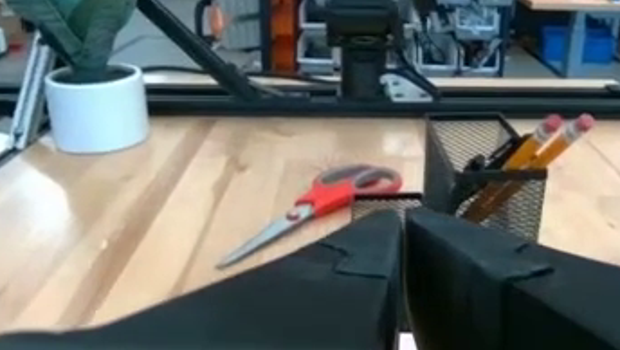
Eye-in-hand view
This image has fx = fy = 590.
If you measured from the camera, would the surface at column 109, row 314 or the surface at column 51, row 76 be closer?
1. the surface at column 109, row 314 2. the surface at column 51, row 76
1.
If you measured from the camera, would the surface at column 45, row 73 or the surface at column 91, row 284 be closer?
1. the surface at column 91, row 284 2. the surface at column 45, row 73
1.
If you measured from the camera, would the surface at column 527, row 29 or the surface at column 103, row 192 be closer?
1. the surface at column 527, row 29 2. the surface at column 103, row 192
2.
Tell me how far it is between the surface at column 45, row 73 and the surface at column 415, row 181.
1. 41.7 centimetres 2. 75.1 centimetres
1.
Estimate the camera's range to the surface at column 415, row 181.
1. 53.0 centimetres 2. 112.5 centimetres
1.
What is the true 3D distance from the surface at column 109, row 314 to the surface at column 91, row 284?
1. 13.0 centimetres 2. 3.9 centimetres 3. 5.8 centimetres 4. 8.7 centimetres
2.
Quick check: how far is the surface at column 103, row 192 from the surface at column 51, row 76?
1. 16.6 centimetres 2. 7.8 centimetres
1.
